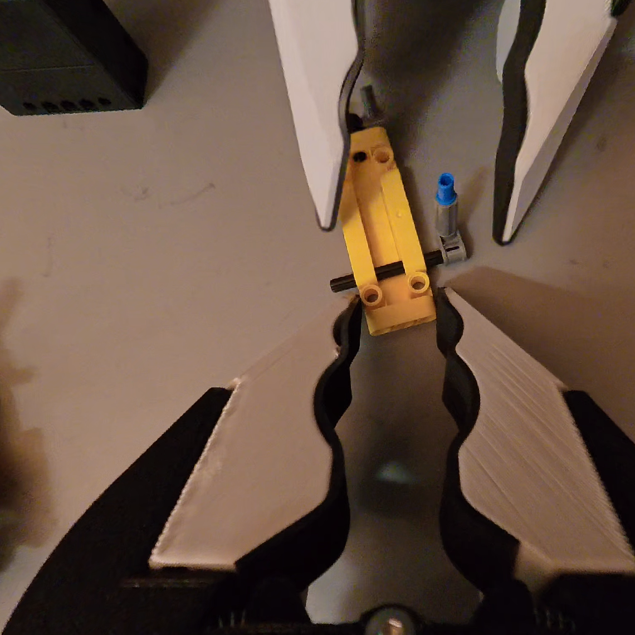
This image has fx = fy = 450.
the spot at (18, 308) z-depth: 19.2 cm
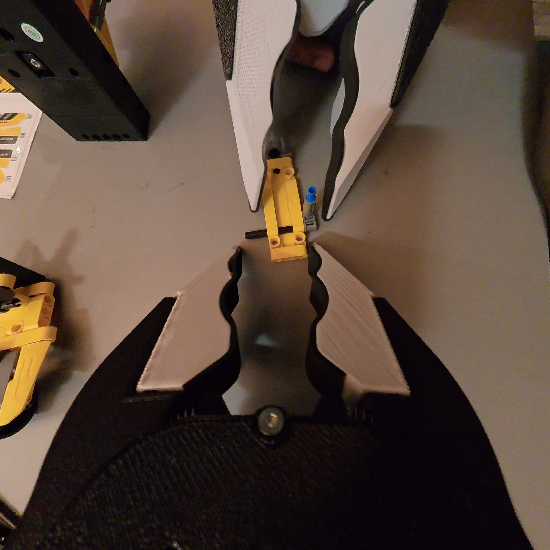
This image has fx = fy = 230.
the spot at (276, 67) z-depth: 10.9 cm
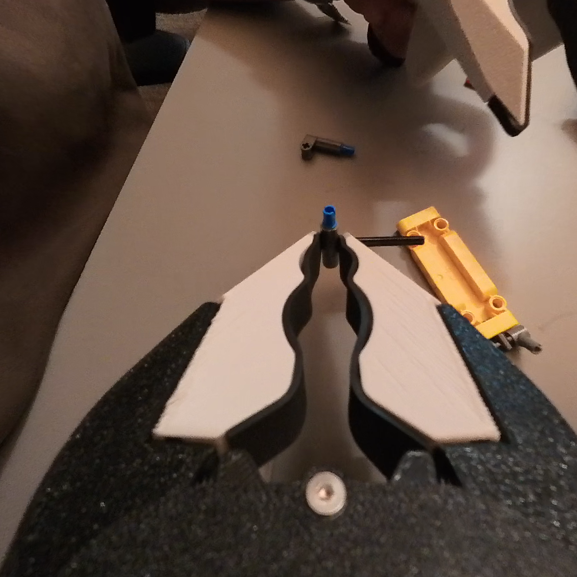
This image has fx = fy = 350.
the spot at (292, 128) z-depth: 22.8 cm
